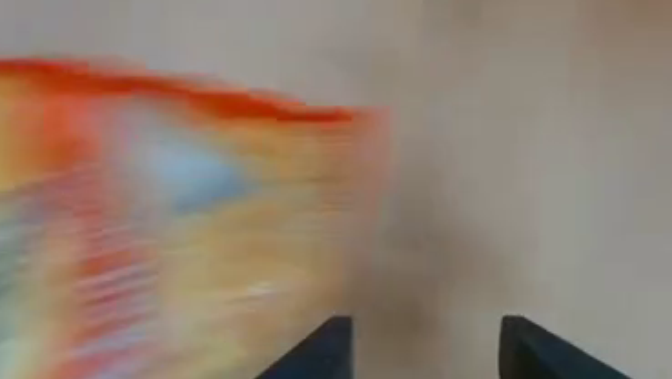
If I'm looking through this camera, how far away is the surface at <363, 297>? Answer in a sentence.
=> I'd say 156 mm.
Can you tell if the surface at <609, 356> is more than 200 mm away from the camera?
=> no
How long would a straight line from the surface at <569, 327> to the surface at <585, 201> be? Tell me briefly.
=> Estimated: 36 mm.
